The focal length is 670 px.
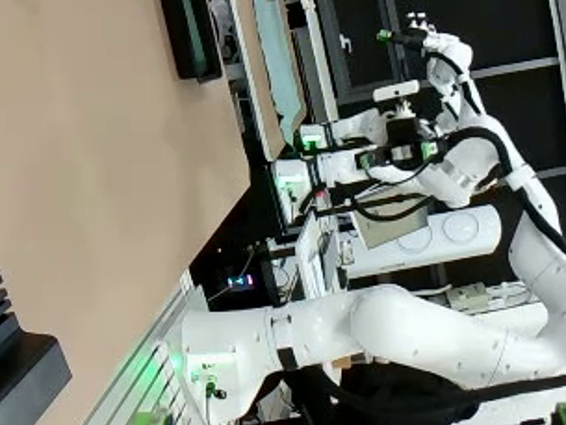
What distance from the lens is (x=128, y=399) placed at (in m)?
0.89

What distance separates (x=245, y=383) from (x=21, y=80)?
72.2cm

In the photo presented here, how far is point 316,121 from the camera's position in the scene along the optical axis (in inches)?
134.02

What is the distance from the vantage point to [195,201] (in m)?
0.89

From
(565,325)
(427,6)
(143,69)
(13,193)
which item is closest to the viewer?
(13,193)

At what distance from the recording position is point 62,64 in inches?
22.50

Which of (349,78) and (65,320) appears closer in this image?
(65,320)

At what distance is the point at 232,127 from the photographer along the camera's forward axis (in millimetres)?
1157

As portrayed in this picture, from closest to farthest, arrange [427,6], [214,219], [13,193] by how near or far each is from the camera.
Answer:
[13,193]
[214,219]
[427,6]

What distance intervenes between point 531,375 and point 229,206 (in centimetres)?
56.6

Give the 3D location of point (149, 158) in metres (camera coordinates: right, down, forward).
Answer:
(-0.151, -0.061, 0.749)

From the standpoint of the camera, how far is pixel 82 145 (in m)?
0.59

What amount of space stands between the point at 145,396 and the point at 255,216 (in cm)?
123.2

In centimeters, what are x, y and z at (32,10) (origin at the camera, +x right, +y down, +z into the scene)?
(-21.5, -17.0, 52.8)

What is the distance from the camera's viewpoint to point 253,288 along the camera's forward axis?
9.248 feet

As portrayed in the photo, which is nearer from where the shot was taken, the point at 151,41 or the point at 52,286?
the point at 52,286

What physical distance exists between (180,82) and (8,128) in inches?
18.23

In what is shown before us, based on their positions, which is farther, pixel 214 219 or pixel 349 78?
pixel 349 78

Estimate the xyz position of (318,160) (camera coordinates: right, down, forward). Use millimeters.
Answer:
(113, -170, 2190)

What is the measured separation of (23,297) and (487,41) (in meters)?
4.71

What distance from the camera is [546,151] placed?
15.911ft

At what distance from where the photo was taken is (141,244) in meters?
0.68

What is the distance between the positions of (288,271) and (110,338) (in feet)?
6.87
